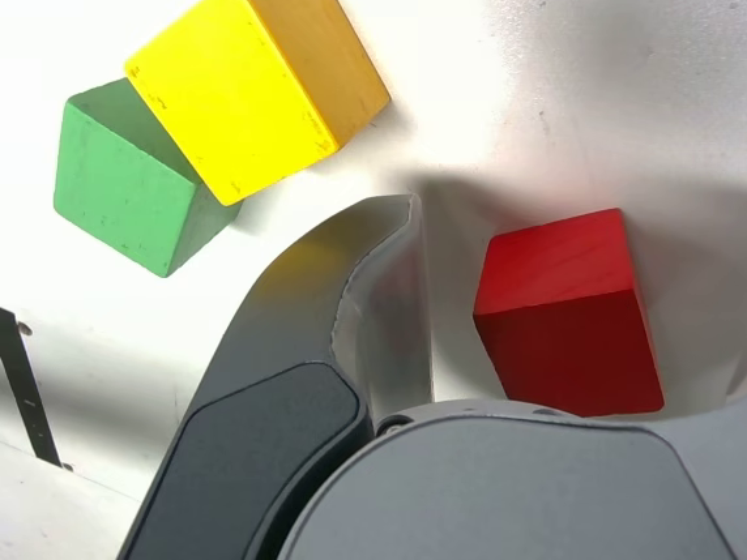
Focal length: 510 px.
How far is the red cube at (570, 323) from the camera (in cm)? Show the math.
Actual size ≈ 4.0 cm
Opposite edges: (483, 343), (642, 307)
Size in the image = √((642 - 483)² + (343 - 307)²) = 163 px
Distance = focal length · actual size / size in the image = 510 · 4.0 / 163 = 12.5 cm
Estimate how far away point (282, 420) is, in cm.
6.9
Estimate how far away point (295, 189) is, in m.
0.173
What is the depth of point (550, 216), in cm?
15.4
